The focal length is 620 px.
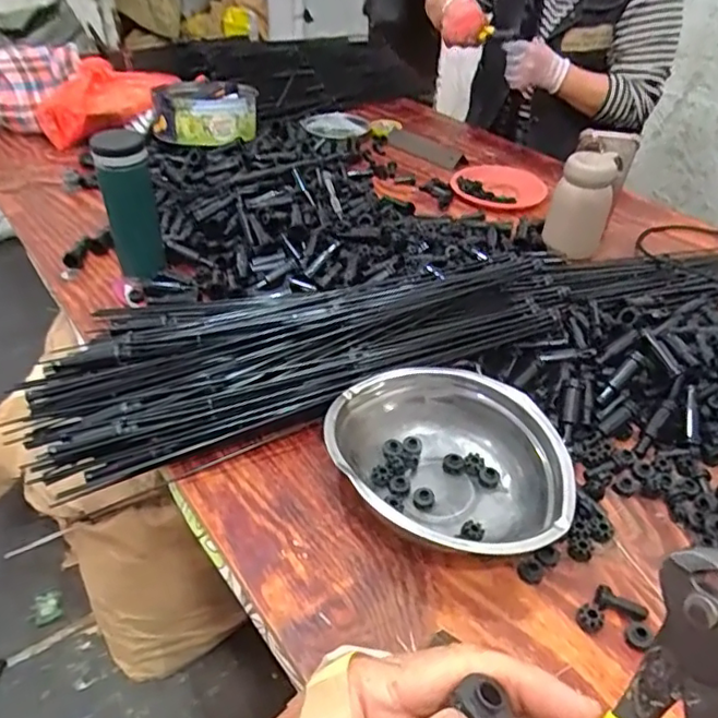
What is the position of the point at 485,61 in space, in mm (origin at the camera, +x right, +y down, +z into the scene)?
(312, -735, 1531)

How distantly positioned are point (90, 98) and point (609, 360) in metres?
1.060

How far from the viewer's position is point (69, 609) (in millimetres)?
1283

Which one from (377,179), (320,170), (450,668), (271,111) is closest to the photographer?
(450,668)

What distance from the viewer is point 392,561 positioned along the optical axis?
1.682 feet

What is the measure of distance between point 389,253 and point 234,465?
382mm

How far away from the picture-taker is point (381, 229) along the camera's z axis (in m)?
0.866

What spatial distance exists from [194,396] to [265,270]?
0.279 metres

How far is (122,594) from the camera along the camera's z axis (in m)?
1.099

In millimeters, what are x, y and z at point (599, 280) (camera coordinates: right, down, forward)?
(330, -107, 849)

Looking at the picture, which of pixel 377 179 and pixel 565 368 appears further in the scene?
pixel 377 179

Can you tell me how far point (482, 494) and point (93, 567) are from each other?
0.833 m

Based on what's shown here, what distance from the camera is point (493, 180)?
114.7 cm

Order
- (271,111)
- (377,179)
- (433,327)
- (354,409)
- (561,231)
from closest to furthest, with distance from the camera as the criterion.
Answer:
(354,409), (433,327), (561,231), (377,179), (271,111)

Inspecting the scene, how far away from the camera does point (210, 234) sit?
2.963ft

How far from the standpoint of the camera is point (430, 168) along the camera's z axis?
1201 mm

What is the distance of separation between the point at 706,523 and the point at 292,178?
744 millimetres

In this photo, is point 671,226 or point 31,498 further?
point 31,498

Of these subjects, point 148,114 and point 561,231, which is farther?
point 148,114

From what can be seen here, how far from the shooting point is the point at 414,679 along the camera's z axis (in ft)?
0.717

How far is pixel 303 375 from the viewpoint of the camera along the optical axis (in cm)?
62.1

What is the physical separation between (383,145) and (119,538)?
0.911m

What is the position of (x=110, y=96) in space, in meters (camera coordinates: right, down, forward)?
(-0.480, -0.508, 1.198)
